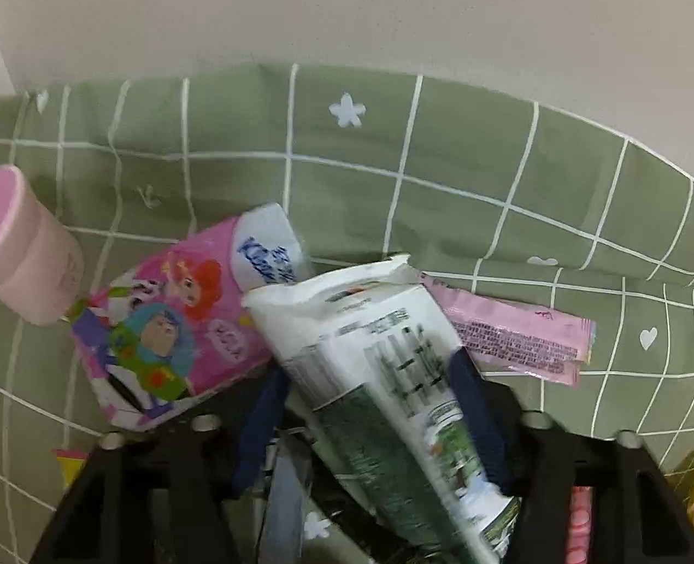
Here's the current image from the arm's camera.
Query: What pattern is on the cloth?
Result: The cloth has a grid of white lines with small white flowers and hearts.
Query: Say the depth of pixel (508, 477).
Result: About 6.2 centimeters.
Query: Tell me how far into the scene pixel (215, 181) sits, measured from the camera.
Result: Maybe 14.1 centimeters.
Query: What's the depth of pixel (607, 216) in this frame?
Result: The camera is 11.4 centimeters from pixel (607, 216).
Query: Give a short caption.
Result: Gripper around a packet on checked cloth
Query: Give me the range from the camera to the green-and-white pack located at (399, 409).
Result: It's 10.0 centimeters away.
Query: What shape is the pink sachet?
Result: A thin, flat rectangle
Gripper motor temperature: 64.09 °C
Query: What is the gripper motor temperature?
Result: 64.09 °C
